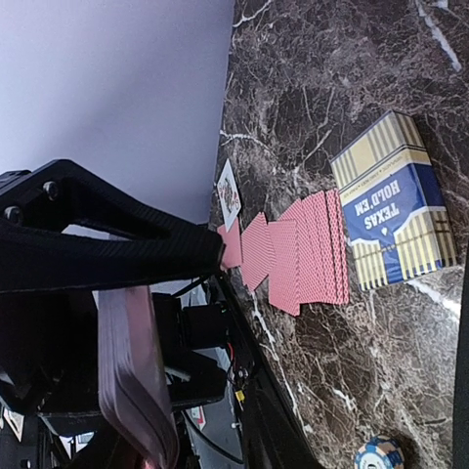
How far away from the viewer does the blue-and-yellow card box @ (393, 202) sit?
=> 16.0 cm
Determine whether the blue-and-yellow card box is positioned to the right of the gripper in the frame. Yes or no?
=> yes
